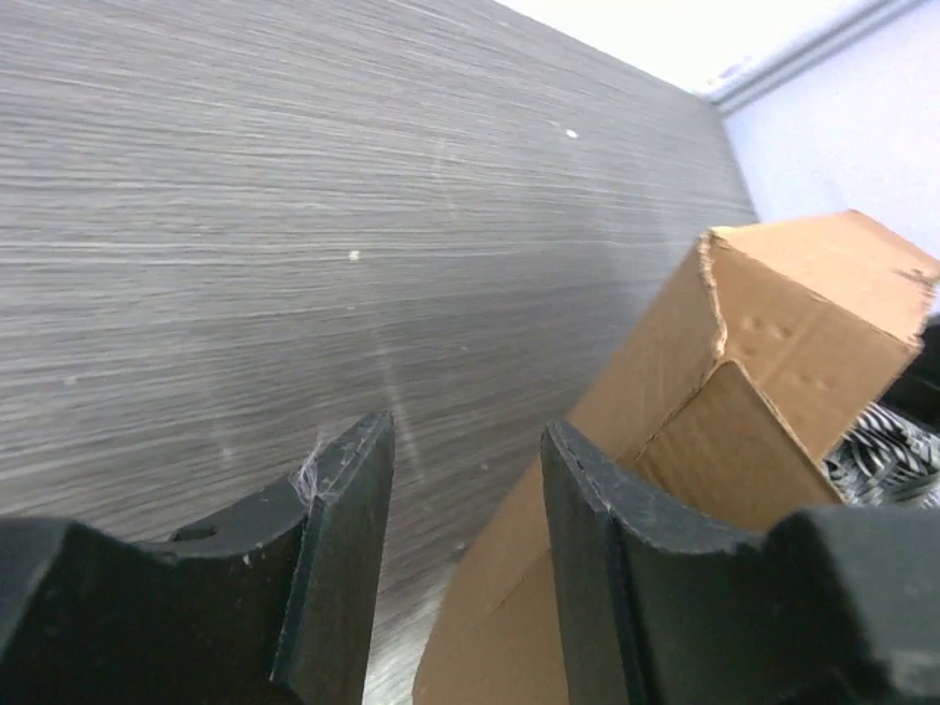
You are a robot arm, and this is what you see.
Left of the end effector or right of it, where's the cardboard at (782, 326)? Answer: right
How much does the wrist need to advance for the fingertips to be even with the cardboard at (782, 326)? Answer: about 2.6 centimeters
